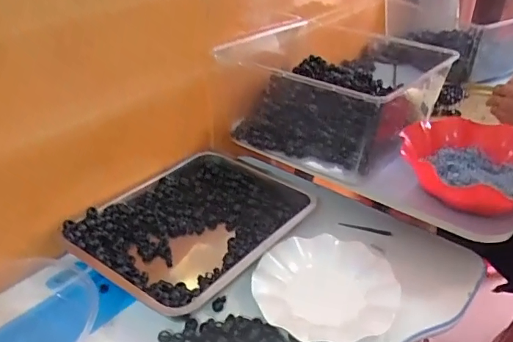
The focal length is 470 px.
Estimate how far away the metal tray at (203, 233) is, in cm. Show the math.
Edges: (62, 235), (315, 201)
True span ≈ 36.7 cm
Apparent span = √((315 − 62)² + (235 − 201)²) = 255 px
Depth = focal length × true span / apparent span = 470 × 36.7 / 255 = 67.6 cm
